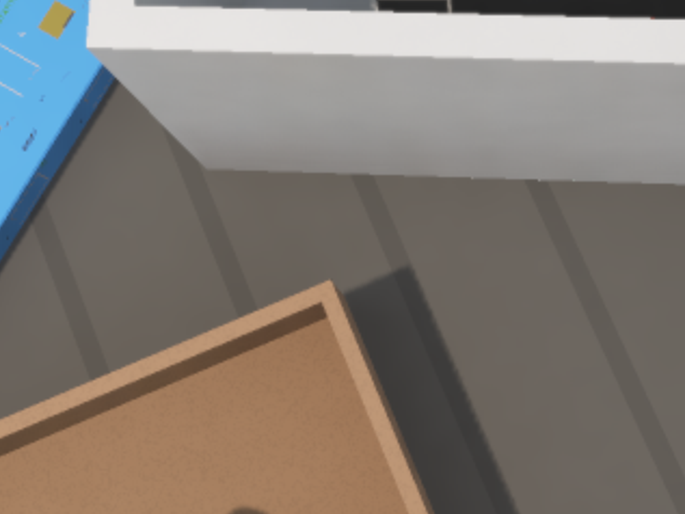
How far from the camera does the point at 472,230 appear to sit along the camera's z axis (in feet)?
1.453

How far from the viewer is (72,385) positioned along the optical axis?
44.6cm

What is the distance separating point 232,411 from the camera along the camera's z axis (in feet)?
1.438

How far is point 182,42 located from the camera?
281mm

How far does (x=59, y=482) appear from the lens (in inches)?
17.30

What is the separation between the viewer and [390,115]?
343 millimetres

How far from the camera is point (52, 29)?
1.439 feet

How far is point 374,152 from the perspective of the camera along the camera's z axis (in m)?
0.402
